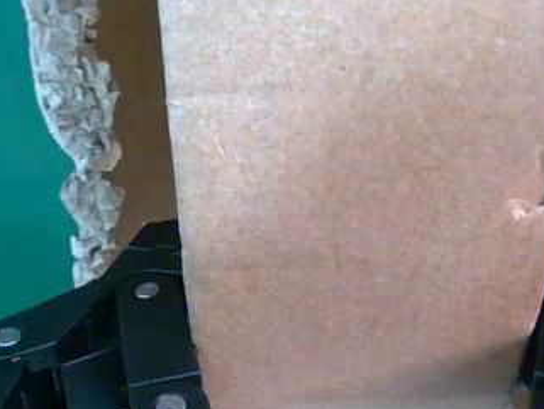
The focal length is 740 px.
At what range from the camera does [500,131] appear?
0.101 meters

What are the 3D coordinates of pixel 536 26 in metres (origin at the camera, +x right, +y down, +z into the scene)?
(0.034, -0.023, 0.093)

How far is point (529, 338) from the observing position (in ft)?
0.398

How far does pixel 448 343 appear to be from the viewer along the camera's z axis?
12.2cm

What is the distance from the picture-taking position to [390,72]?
97 mm

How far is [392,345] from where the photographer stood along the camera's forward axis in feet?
0.402

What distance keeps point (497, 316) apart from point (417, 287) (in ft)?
0.047

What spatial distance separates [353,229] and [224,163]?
0.022 meters

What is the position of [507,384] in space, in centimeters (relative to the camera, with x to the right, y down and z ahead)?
(4.0, 3.1, 12.6)

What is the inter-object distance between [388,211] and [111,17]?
115mm

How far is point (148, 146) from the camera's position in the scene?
22.2cm

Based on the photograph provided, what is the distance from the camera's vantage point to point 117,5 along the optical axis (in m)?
0.195

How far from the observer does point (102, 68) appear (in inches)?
7.77

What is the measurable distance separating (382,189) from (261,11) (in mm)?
31

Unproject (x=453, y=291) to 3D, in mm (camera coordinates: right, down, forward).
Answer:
(29, 14, 116)

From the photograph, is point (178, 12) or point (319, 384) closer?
point (178, 12)

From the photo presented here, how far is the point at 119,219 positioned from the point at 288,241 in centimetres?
11.7

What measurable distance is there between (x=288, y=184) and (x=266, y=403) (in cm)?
4.4

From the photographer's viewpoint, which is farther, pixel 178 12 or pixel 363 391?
pixel 363 391

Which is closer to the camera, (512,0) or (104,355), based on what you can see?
(512,0)

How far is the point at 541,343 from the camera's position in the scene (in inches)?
4.45
